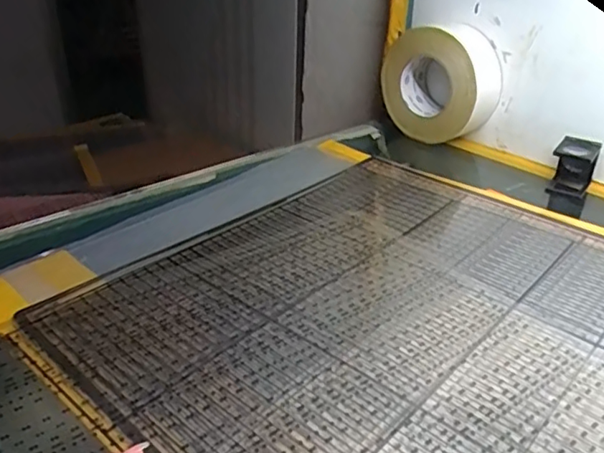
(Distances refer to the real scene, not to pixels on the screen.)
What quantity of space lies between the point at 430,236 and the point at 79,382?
0.33 metres

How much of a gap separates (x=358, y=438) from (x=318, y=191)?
32.4cm

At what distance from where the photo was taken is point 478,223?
556mm

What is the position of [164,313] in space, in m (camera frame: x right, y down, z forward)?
(-0.100, 0.064, 0.416)

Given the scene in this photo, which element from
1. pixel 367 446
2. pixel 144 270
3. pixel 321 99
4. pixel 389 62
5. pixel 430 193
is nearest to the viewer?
pixel 367 446

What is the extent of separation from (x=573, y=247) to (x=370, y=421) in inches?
11.55

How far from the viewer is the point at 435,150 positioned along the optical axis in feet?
2.62

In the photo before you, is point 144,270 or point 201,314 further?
point 144,270

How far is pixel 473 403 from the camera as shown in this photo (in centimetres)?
34.6

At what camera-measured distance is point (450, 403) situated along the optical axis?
344 millimetres

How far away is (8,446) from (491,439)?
0.27m

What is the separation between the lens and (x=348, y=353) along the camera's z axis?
381mm

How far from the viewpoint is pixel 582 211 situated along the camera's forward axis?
2.171 feet

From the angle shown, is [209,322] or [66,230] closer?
[209,322]

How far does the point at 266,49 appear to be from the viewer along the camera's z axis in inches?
48.51

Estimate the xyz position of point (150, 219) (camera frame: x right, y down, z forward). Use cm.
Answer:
(-14.5, -0.7, 54.6)

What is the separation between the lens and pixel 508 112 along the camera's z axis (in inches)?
27.82

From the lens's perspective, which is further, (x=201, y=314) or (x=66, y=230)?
(x=66, y=230)

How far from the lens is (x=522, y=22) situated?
66.1cm

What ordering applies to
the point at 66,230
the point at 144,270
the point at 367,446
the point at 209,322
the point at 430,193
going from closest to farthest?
the point at 367,446, the point at 209,322, the point at 144,270, the point at 66,230, the point at 430,193

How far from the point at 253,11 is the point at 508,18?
0.62 m

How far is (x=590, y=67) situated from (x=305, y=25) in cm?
53.7

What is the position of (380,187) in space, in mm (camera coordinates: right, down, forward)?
(86, -43, 621)
